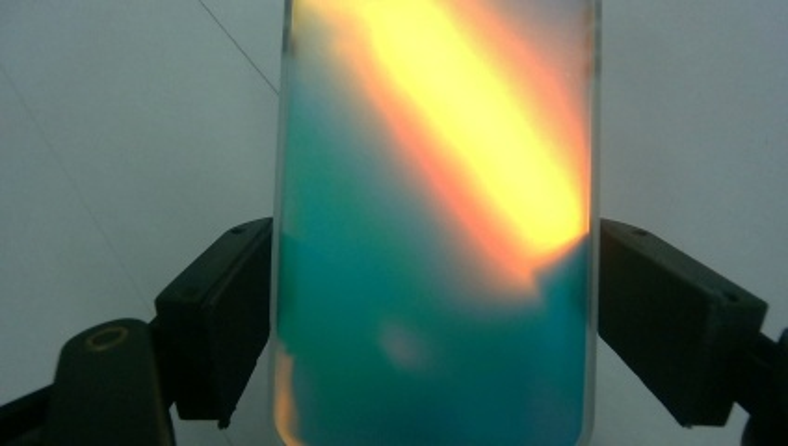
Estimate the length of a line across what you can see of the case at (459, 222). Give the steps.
Actual span ≈ 6.5 cm
Edge pixels: (276, 221), (597, 224)
Span in pixels = √((597 - 276)² + (224 - 221)²) = 321 px
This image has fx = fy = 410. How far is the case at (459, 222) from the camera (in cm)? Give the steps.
Distance = focal length · actual span / span in pixels = 410 · 6.5 / 321 = 8.3 cm
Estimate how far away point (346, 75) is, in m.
0.081
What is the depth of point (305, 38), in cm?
8.1
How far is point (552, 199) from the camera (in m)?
0.081
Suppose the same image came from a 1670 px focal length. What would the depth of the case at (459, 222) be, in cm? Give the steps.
Distance = focal length · actual span / span in pixels = 1670 · 6.5 / 321 = 33.8 cm
